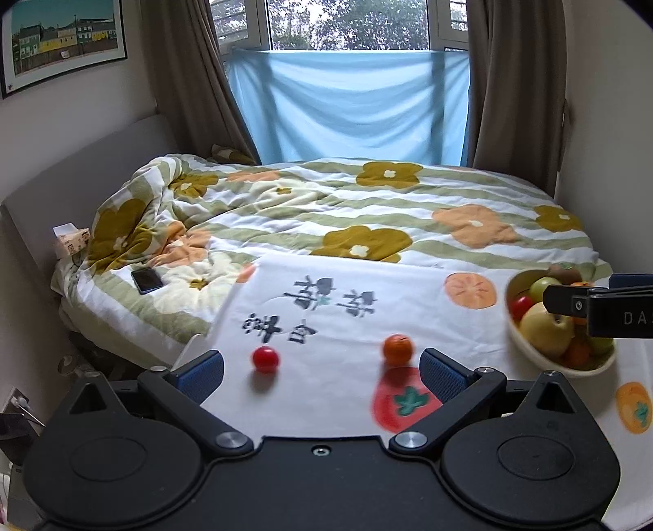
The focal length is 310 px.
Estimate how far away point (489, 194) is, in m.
1.021
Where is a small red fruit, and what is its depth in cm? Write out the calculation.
Pixel: (265, 358)
Opposite edges: (251, 357), (279, 364)
Size in the image = √((279 - 251)² + (364 - 357)²) = 29 px
True size ≈ 3.2 cm
Distance = focal length · true size / size in the image = 310 · 3.2 / 29 = 34.2 cm
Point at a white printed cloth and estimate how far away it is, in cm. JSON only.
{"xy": [347, 322], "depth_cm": 38.8}
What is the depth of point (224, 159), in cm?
158.9
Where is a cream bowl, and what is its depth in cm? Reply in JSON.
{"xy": [530, 347], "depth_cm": 28.0}
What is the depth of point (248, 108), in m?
1.503
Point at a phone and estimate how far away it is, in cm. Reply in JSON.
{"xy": [147, 280], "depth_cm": 80.7}
